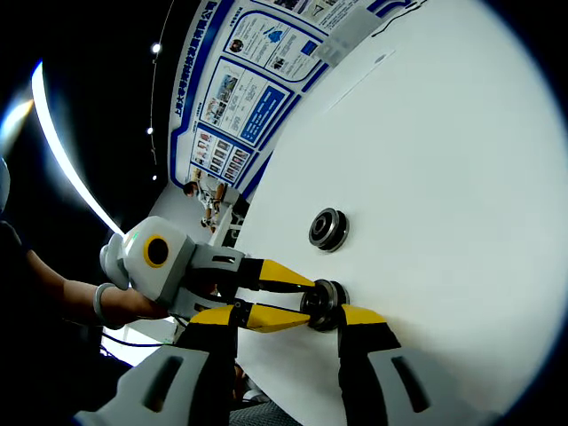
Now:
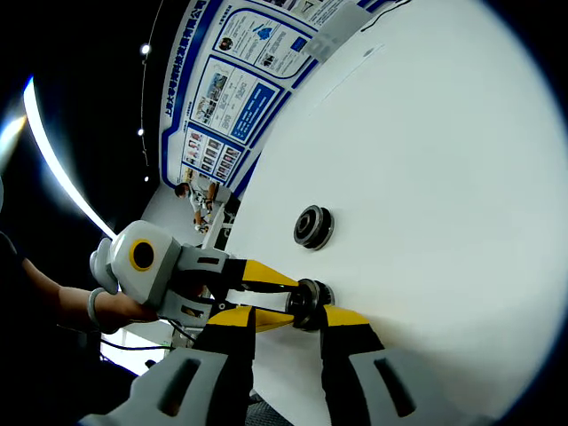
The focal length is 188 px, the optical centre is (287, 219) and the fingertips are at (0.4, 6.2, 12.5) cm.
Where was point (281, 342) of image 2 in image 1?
[295, 341]
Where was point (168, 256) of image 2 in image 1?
[182, 254]
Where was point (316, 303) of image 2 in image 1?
[332, 303]
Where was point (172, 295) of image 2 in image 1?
[185, 292]
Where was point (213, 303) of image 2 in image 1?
[227, 301]
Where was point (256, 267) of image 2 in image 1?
[274, 267]
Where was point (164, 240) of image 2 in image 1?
[179, 237]
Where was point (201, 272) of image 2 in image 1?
[216, 271]
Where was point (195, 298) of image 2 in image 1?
[208, 296]
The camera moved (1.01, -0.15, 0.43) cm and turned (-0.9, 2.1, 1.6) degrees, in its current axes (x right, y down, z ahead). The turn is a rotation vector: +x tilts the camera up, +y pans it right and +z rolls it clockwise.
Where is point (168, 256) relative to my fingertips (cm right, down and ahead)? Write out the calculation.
In image 1: (182, 254)
Lens distortion: too large to triangulate
Depth ≈ 13.6 cm
Right of the camera ≈ -10.3 cm
Down from the camera ≈ 3.2 cm
Offset = (right, down, depth) - fingertips = (-10.3, 3.2, 13.6) - (0.4, 6.2, 12.5) = (-10.7, -3.0, 1.1) cm
Between the fingers? no
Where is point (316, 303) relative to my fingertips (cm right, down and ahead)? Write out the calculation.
In image 1: (332, 303)
Lens distortion: too large to triangulate
Depth ≈ 12.2 cm
Right of the camera ≈ 2.0 cm
Down from the camera ≈ 5.9 cm
Offset = (right, down, depth) - fingertips = (2.0, 5.9, 12.2) - (0.4, 6.2, 12.5) = (1.6, -0.3, -0.3) cm
Between the fingers? yes
